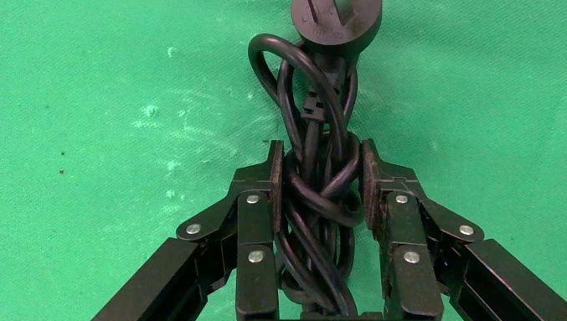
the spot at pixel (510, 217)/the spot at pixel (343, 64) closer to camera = The spot at pixel (343, 64).
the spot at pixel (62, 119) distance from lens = 7.3 in.
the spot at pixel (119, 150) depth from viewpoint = 7.4 in.
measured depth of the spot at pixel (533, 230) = 7.1 in.
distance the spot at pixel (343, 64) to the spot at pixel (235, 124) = 2.5 in.
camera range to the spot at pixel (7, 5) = 7.0 in.
